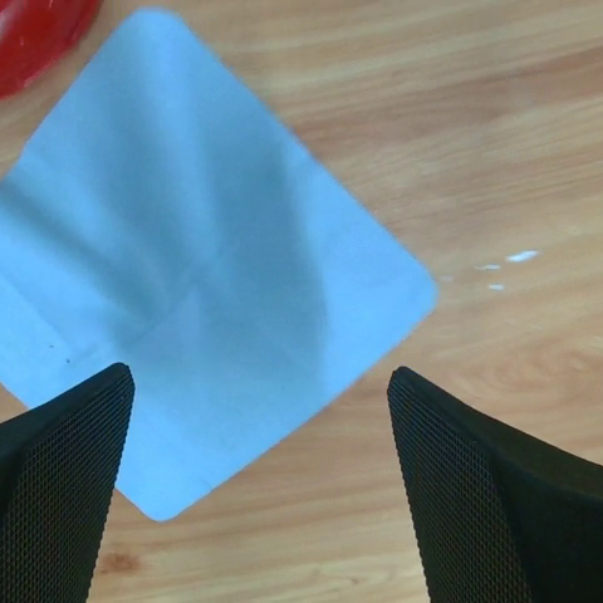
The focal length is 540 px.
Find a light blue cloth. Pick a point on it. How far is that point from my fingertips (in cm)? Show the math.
Where the fingertips would meet: at (257, 374), depth ≈ 14.9 cm
Light blue cloth: at (166, 250), depth ≈ 18.1 cm
Ahead = object depth - fingertip depth = 18.1 - 14.9 = 3.2 cm
Right of the fingertips ≈ -3.0 cm
Down from the fingertips ≈ -3.7 cm
Total distance = √(ahead² + right² + down²) = √(3.2² + (-3.0)² + (-3.7)²) = 5.7 cm
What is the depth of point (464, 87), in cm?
16.6
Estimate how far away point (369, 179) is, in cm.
17.5
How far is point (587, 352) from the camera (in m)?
0.199
